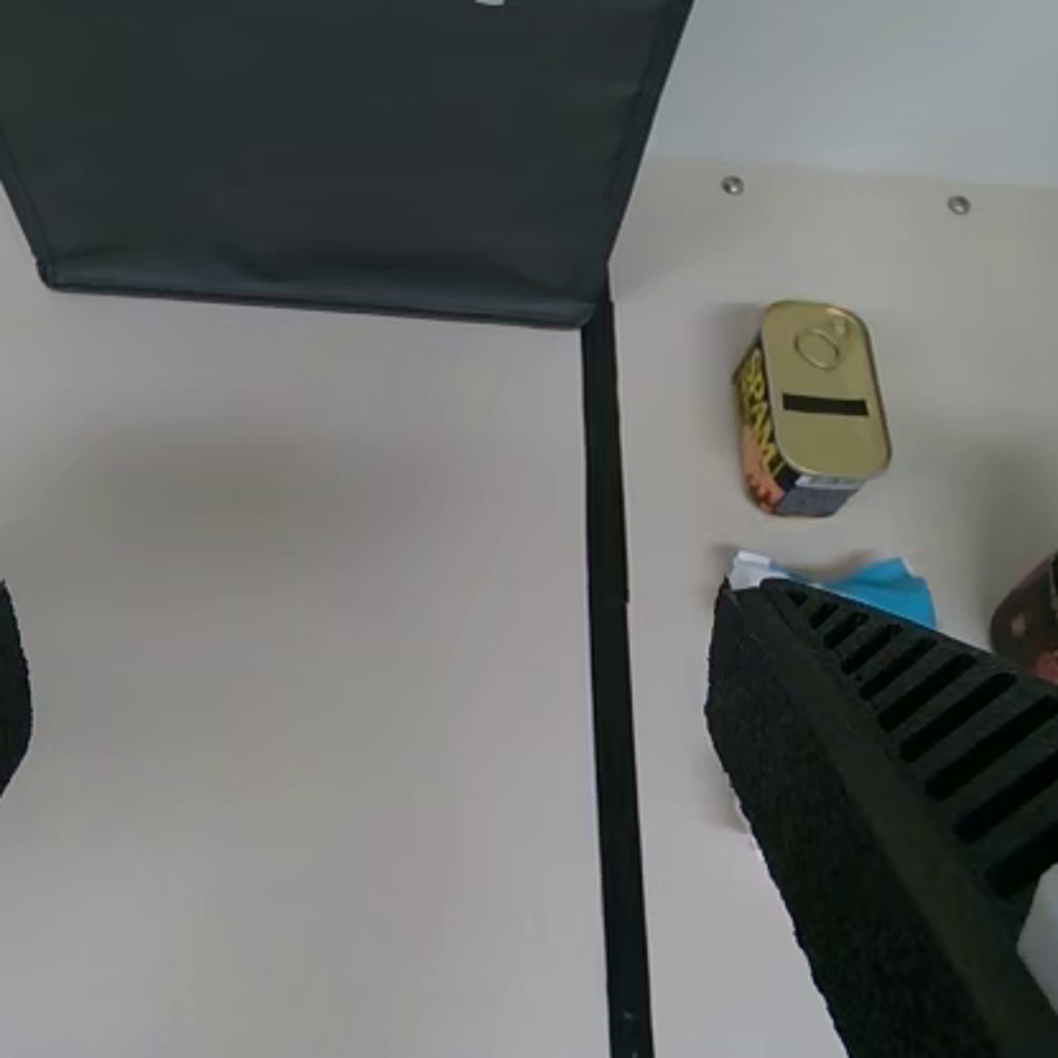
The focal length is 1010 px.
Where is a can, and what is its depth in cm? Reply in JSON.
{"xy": [814, 444], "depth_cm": 46.2}
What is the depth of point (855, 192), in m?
0.593
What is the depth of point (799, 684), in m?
0.094
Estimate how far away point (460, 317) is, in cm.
53.1
